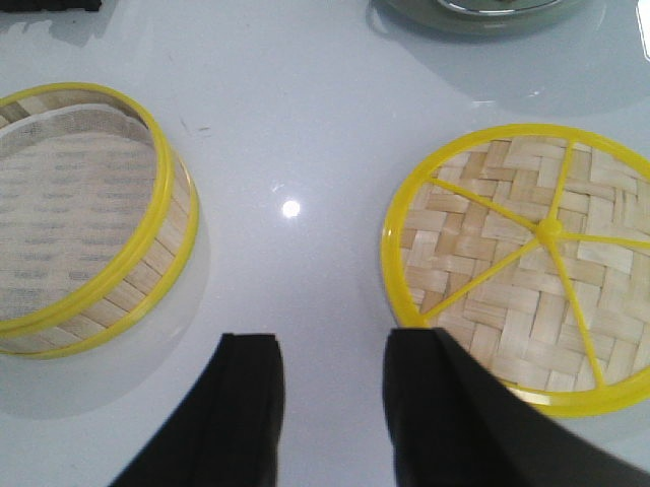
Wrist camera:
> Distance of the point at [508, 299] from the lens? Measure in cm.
The depth is 32.8 centimeters.
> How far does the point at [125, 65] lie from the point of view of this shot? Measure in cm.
It's about 52.3 centimeters away.
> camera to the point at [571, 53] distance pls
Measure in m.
That's 0.456 meters.
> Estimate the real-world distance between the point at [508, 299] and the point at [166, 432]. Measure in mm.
roughly 290 millimeters
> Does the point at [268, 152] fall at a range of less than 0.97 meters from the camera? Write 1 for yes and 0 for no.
1
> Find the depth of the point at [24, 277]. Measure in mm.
I'd estimate 383 millimeters.
